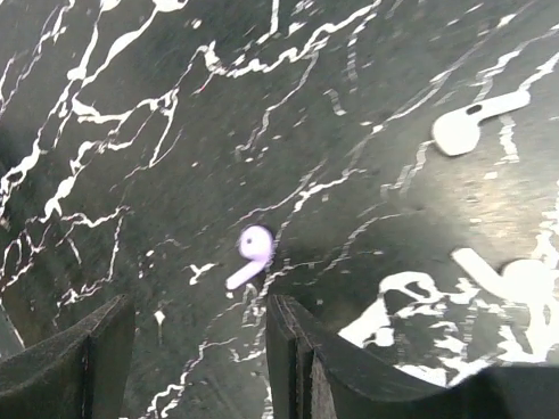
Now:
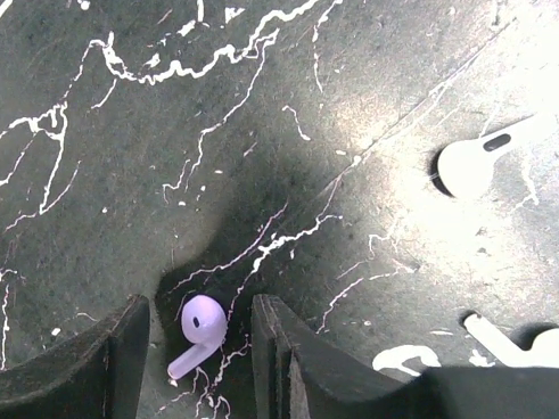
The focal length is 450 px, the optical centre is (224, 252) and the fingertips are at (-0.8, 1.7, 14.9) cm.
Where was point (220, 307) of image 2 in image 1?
[268, 234]
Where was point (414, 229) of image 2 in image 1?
[418, 180]
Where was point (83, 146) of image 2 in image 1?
[185, 119]
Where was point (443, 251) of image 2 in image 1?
[439, 197]
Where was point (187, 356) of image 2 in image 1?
[241, 273]
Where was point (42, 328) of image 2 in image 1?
[140, 250]
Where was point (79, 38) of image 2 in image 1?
[190, 46]
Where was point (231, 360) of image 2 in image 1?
[274, 278]
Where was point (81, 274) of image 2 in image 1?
[173, 211]
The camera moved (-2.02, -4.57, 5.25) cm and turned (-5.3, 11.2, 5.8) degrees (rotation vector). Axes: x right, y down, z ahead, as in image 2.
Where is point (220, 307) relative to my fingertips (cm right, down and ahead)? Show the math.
In image 1: (268, 234)
Lens distortion: small
With the camera's turn undone = (268, 234) rotated by (5.3, -11.2, -5.8) degrees = (176, 192)
Parallax in y = 192 - 307 = -115 px
Pixels from centre = 192 - 252 = -60 px
Depth = (focal length · move down - pixels from centre · move ahead) / parallax = (450 · (-4.57) - (-60) · 5.25) / (-115) = (-2056.5 - (-315)) / (-115) = -1741.5 / (-115) = 15.1 cm
Right of the camera = (x - centre x) · depth / focal length = (220 - 224) · 15.1 / 450 = -0.1 cm
Down from the camera = (y - centre y) · depth / focal length = (307 - 252) · 15.1 / 450 = 1.8 cm
From the fingertips = (right, down, depth) - fingertips = (-0.1, 1.8, 15.1) - (-0.8, 1.7, 14.9) = (0.7, 0.1, 0.2) cm
Is that point where the fingertips would close? yes
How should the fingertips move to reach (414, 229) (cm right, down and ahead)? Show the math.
In image 1: (418, 180)
Lens distortion: small
With the camera's turn undone = (418, 180) rotated by (5.3, -11.2, -5.8) degrees = (314, 128)
Parallax in y = 128 - 229 = -101 px
Pixels from centre = 128 - 252 = -124 px
Depth = (focal length · move down - pixels from centre · move ahead) / parallax = (450 · (-4.57) - (-124) · 5.25) / (-101) = (-2056.5 - (-651)) / (-101) = -1405.5 / (-101) = 13.9 cm
Right of the camera = (x - centre x) · depth / focal length = (414 - 224) · 13.9 / 450 = 5.9 cm
Down from the camera = (y - centre y) · depth / focal length = (229 - 252) · 13.9 / 450 = -0.7 cm
From the fingertips = (right, down, depth) - fingertips = (5.9, -0.7, 13.9) - (-0.8, 1.7, 14.9) = (6.7, -2.4, -1.0) cm
Is that point where the fingertips would close? no
